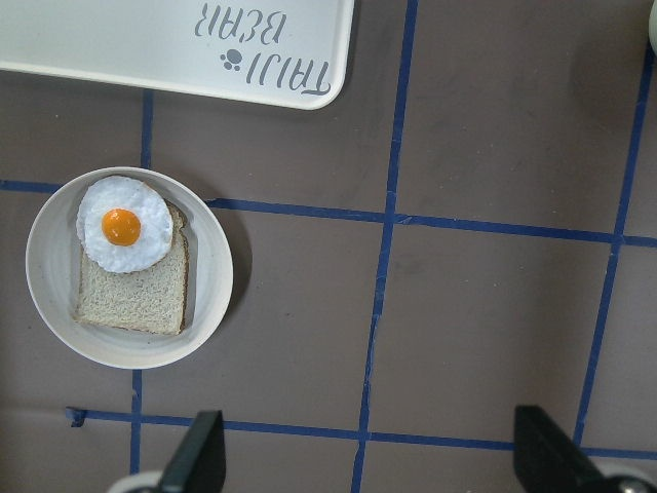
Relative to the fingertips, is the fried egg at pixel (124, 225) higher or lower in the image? The fried egg at pixel (124, 225) is higher in the image.
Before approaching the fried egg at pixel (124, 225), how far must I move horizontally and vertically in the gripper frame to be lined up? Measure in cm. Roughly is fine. To line the gripper up with the fried egg at pixel (124, 225) in its own frame, it should move 21 cm to the left and 5 cm up.
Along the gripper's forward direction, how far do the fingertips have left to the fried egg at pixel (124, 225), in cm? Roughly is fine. Approximately 29 cm.
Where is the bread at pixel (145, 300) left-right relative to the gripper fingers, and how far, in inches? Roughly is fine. Roughly 8 in to the left for the bread at pixel (145, 300).
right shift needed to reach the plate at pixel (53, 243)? No.
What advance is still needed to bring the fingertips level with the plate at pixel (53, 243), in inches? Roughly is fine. Close to 12 in.
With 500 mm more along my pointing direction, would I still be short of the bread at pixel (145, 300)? No.
